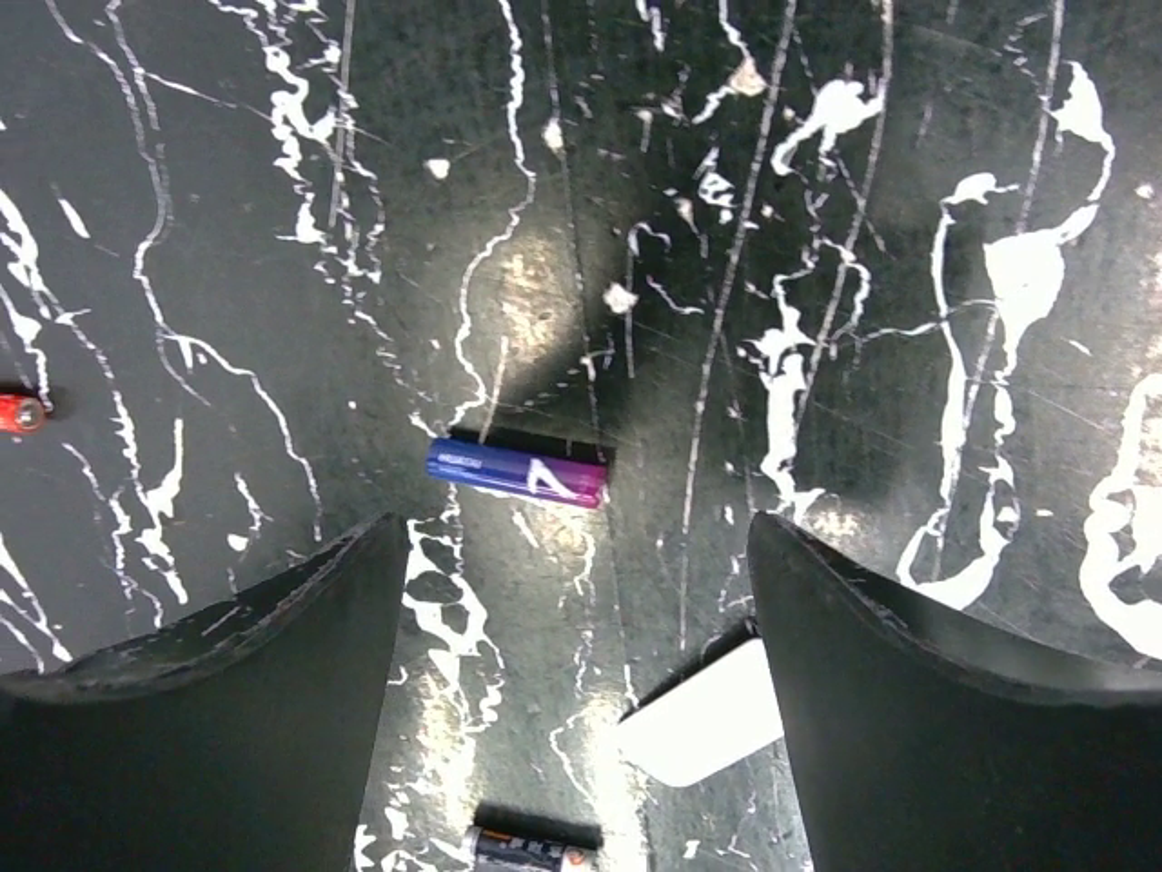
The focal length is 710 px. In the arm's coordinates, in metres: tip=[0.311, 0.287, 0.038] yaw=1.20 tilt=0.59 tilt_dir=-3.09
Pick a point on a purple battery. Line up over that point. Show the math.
Purple battery: at (458, 462)
Where the gripper would land: (602, 500)
Gap right in the image ≈ -0.035 m
Gap up in the image ≈ 0.007 m
Image right, in the arm's axes = (cos(yaw), sin(yaw)) = (cos(1.20), sin(1.20)) = (0.362, 0.932)
Image up, in the arm's axes = (-sin(yaw), cos(yaw)) = (-0.932, 0.362)
Move = gap right · image right + gap up · image up = -0.035 · (0.362, 0.932) + 0.007 · (-0.932, 0.362) = (-0.019, -0.030) m
Target = tip + move = (0.311, 0.287) + (-0.019, -0.030) = (0.292, 0.257) m
Length of the move = √((-0.019)² + (-0.030)²) = 0.036 m
Already lined up (within 0.02 m)? 0.036 ≥ 0.02, so no
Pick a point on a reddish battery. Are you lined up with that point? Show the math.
Reddish battery: at (22, 413)
Where the gripper would land: (602, 500)
Gap right in the image ≈ -0.169 m
Gap up in the image ≈ 0.010 m
Image right, in the arm's axes = (cos(yaw), sin(yaw)) = (cos(1.20), sin(1.20)) = (0.362, 0.932)
Image up, in the arm's axes = (-sin(yaw), cos(yaw)) = (-0.932, 0.362)
Move = gap right · image right + gap up · image up = -0.169 · (0.362, 0.932) + 0.010 · (-0.932, 0.362) = (-0.070, -0.154) m
Target = tip + move = (0.311, 0.287) + (-0.070, -0.154) = (0.241, 0.133) m
Length of the move = √((-0.070)² + (-0.154)²) = 0.169 m
Lined up (within 0.02 m)? 0.169 ≥ 0.02, so no
